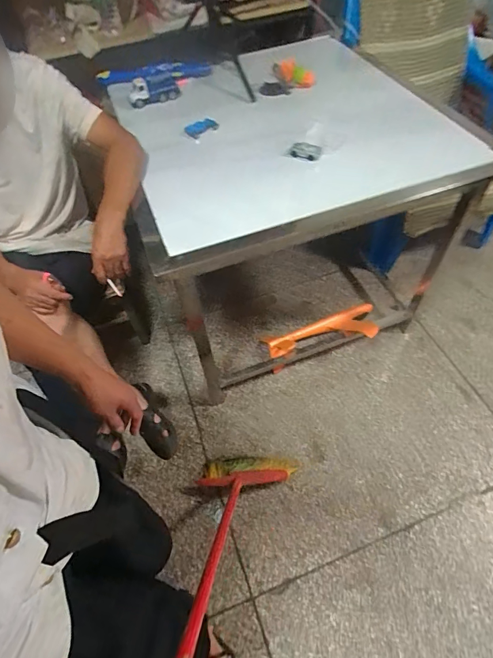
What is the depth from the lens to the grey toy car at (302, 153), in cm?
92.2
